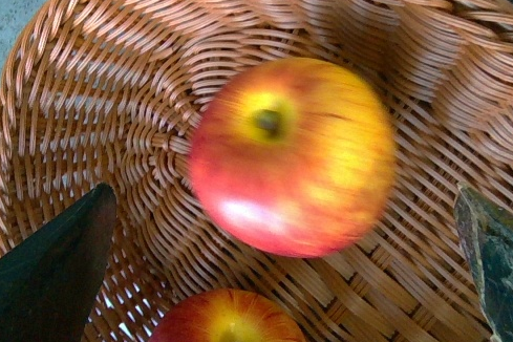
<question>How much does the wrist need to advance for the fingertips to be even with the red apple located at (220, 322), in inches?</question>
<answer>1.0 inches</answer>
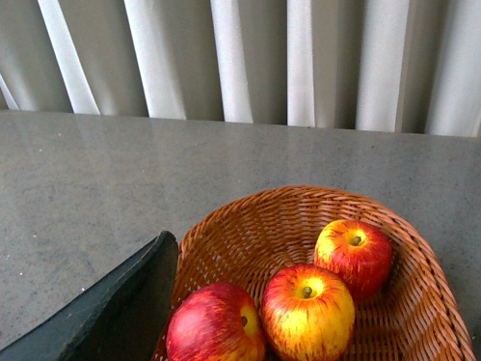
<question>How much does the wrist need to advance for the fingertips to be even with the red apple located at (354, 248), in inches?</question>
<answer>7.0 inches</answer>
